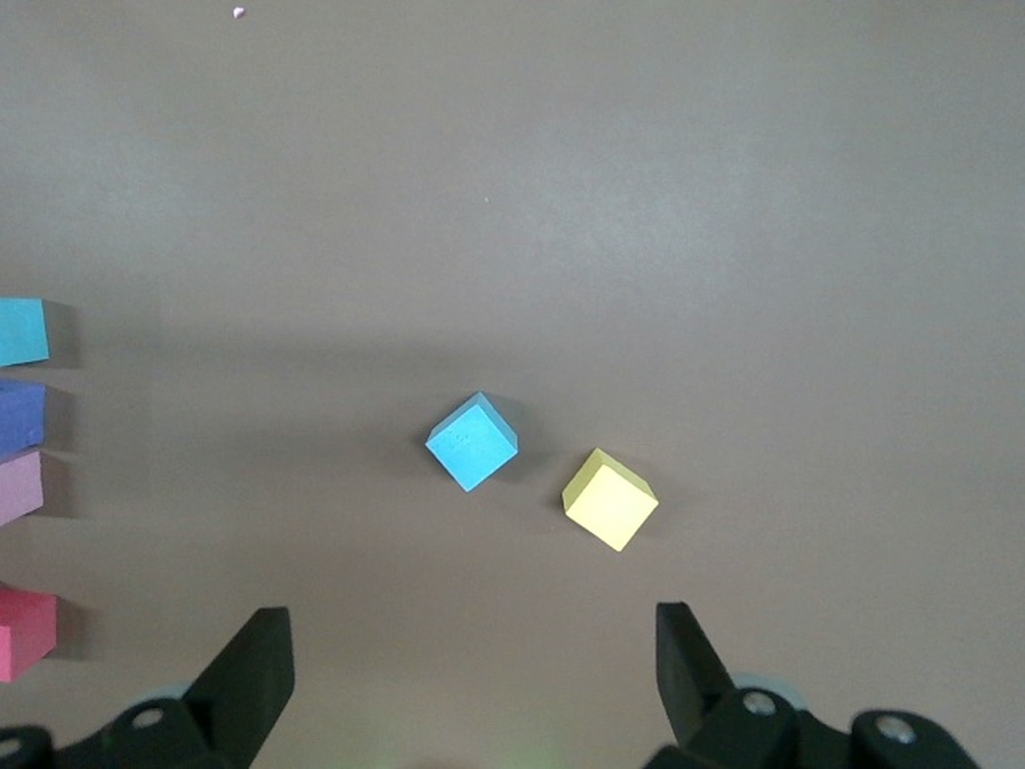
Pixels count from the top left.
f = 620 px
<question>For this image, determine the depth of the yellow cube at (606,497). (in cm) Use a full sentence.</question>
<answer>In this image, the depth of the yellow cube at (606,497) is roughly 56.3 cm.</answer>
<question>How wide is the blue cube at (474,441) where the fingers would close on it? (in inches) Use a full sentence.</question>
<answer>A gripper closing on the blue cube at (474,441) needs an opening of about 2.7 in.</answer>
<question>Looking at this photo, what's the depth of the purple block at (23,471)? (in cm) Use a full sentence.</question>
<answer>The purple block at (23,471) lies at roughly 59.2 cm from the camera.</answer>
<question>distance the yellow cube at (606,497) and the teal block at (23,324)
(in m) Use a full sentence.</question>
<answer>A straight line from the yellow cube at (606,497) to the teal block at (23,324) would be 0.563 m long.</answer>
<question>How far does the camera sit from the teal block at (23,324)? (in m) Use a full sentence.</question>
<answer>The range from the camera to the teal block at (23,324) is 0.570 m.</answer>
